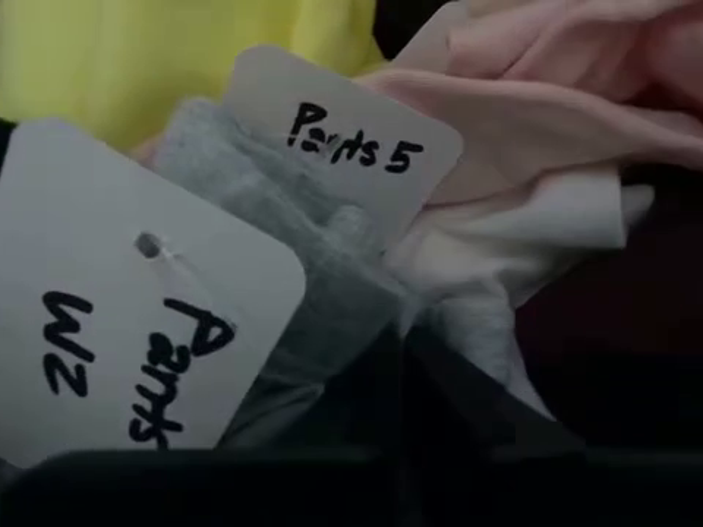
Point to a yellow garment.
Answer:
(147, 59)

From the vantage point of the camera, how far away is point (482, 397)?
0.071 meters

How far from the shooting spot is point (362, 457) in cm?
3.5

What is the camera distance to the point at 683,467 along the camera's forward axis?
3.5cm

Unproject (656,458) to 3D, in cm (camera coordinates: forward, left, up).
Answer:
(3.5, -2.3, -1.5)

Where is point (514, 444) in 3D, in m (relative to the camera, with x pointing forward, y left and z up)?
(0.057, -0.020, -0.022)

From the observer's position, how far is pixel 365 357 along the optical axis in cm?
8.7

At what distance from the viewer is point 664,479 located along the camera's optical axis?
35 mm

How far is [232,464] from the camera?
3.5 cm

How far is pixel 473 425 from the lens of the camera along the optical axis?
6.3 centimetres

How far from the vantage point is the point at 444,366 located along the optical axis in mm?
83
